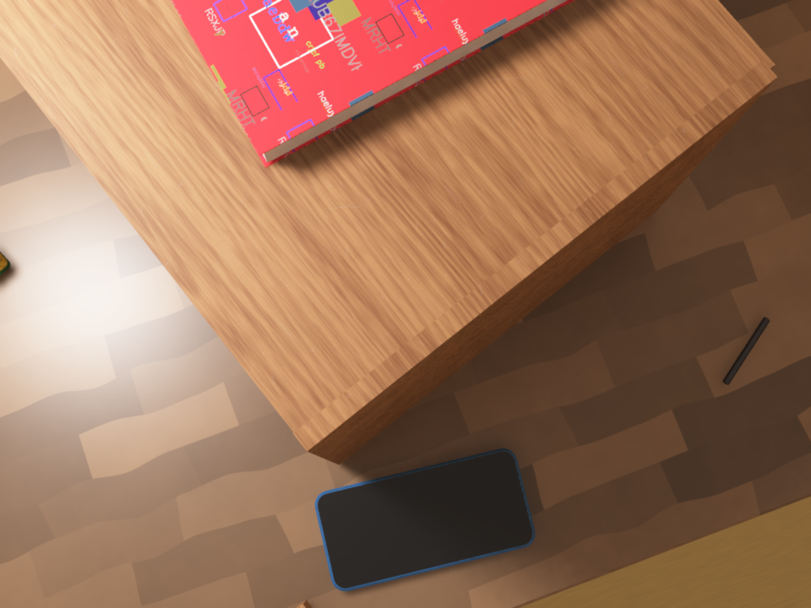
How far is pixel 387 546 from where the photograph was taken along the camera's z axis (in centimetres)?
83.2

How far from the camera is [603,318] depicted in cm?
86.5

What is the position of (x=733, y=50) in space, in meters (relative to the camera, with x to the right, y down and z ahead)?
(0.164, -0.127, 0.598)

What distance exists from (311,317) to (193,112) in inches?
4.66

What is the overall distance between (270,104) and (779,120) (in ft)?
1.540

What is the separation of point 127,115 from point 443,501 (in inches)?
14.75

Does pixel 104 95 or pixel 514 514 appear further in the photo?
pixel 514 514

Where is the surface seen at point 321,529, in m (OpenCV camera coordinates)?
(-0.059, 0.157, 0.834)

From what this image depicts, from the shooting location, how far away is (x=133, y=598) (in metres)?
0.834

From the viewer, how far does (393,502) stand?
0.836 meters

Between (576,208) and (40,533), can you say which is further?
(40,533)

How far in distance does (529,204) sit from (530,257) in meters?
0.026

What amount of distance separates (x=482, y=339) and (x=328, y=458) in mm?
126

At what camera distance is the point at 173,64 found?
596 mm

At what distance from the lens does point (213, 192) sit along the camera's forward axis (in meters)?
0.586

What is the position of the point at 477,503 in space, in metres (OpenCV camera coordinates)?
(0.050, 0.140, 0.836)

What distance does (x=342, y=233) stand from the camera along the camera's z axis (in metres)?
0.583

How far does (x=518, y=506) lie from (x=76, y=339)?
1.106 feet

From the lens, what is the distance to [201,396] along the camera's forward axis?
856 millimetres

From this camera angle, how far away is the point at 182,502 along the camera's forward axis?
33.24 inches
